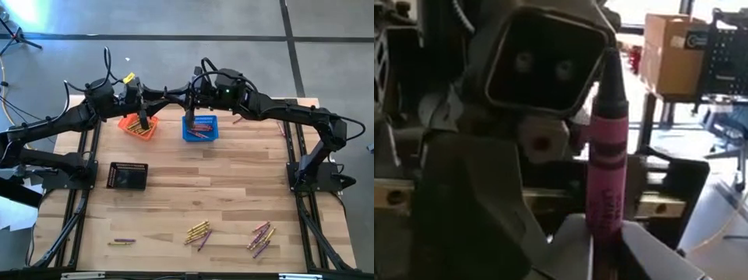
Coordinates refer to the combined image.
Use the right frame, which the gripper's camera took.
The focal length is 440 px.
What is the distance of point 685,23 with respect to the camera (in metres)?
2.075

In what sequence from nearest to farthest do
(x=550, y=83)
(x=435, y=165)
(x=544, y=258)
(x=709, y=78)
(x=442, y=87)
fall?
(x=544, y=258), (x=435, y=165), (x=550, y=83), (x=442, y=87), (x=709, y=78)

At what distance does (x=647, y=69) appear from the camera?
7.551 feet

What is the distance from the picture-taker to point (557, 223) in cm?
19.0

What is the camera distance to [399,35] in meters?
0.253

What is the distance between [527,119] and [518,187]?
0.131 ft

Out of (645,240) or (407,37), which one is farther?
(407,37)

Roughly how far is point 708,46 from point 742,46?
16.6cm

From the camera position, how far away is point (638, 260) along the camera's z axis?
0.080 m

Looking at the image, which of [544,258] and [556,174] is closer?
[544,258]

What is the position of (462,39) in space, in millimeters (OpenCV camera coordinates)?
(-48, -49, 222)

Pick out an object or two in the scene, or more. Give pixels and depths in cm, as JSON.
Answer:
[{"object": "purple crayon", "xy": [605, 191], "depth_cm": 9.2}]

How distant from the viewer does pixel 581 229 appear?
96 mm

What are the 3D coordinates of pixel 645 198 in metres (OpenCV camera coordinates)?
(0.041, 0.028, 0.208)

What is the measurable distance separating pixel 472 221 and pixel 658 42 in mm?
2128

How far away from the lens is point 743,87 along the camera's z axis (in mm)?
2169

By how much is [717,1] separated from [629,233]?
3.909 meters

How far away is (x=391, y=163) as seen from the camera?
161 millimetres
